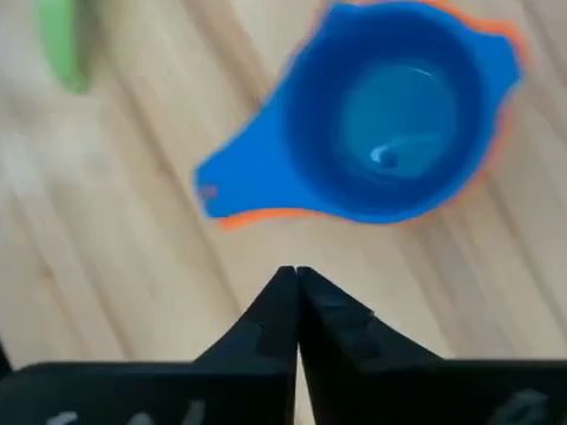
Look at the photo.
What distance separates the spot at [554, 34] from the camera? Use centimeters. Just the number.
17
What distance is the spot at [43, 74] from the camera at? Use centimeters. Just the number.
31
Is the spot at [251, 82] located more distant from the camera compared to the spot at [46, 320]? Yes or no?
no
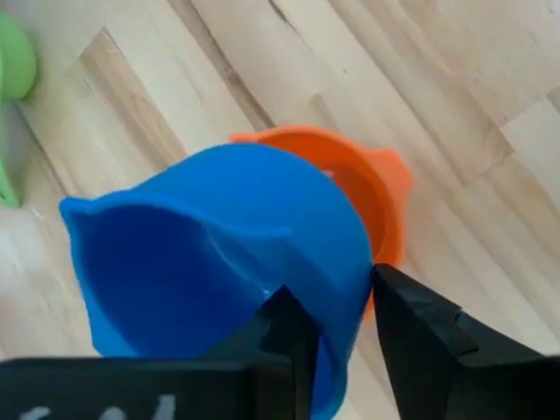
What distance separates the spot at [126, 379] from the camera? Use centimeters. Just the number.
4
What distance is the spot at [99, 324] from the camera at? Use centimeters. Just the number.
11
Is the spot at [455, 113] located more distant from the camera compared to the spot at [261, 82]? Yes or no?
no
